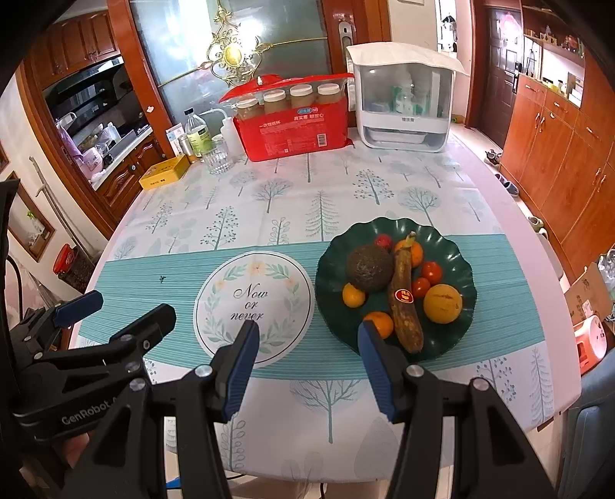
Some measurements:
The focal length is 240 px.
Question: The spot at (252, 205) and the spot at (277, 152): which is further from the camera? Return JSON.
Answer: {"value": "spot at (277, 152)"}

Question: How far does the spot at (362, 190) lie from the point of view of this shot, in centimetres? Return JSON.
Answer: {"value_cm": 47.1}

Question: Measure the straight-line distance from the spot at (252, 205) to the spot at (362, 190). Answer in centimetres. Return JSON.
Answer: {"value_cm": 24.0}

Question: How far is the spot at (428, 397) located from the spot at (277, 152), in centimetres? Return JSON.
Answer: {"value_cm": 64.3}

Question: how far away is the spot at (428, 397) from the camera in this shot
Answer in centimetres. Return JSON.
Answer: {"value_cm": 6.4}

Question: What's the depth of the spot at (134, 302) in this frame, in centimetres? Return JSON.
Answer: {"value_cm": 38.8}

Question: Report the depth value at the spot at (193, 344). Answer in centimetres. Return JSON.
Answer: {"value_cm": 32.4}

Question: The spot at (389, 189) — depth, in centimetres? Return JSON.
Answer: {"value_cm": 46.3}

